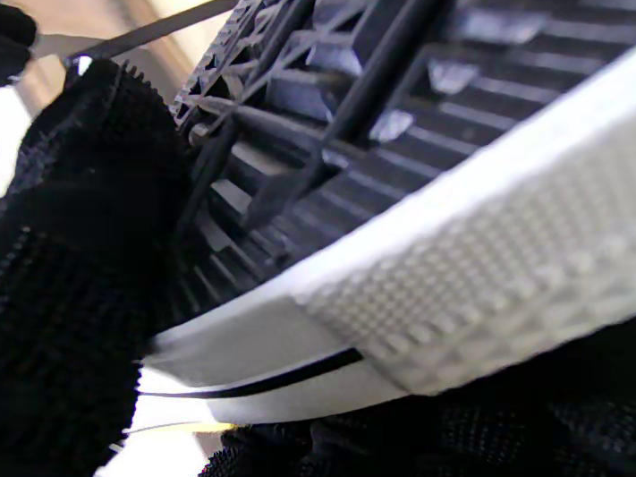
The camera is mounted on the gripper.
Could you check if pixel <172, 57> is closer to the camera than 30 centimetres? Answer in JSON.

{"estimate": false}

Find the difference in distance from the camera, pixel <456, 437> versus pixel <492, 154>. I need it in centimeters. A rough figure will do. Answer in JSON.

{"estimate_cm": 4}

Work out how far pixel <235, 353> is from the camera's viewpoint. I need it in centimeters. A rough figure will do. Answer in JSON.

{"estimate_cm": 7}

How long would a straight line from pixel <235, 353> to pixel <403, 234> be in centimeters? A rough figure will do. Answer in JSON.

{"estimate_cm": 3}

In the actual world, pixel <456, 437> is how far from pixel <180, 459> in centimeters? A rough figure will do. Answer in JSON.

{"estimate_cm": 46}

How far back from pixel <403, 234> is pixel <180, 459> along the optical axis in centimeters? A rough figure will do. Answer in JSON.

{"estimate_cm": 42}

